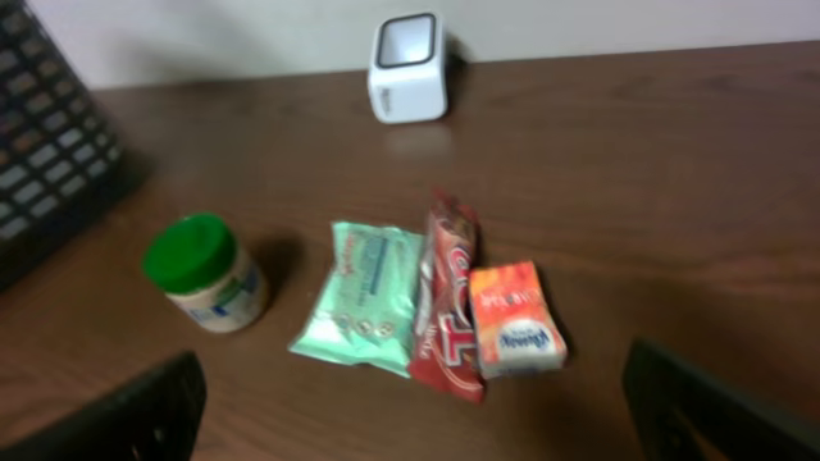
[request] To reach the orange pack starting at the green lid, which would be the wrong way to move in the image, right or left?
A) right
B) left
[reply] B) left
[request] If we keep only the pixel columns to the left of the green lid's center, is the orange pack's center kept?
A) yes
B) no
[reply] B) no
